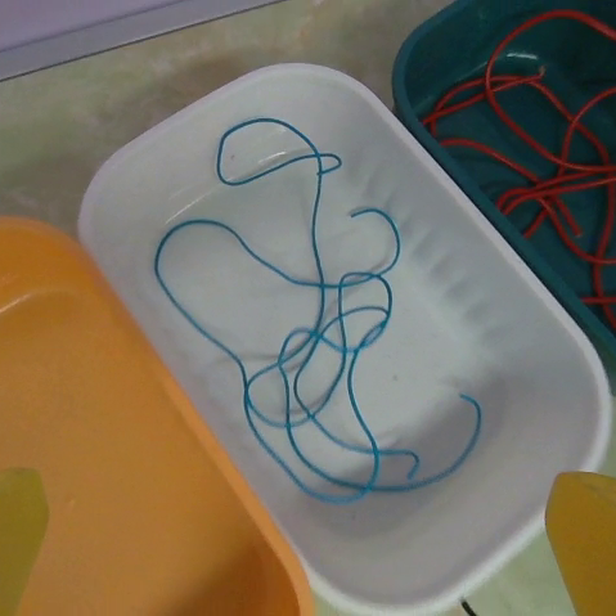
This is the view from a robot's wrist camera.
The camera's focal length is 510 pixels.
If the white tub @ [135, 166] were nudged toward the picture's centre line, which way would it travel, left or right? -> right
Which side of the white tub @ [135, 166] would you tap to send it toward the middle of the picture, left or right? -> left
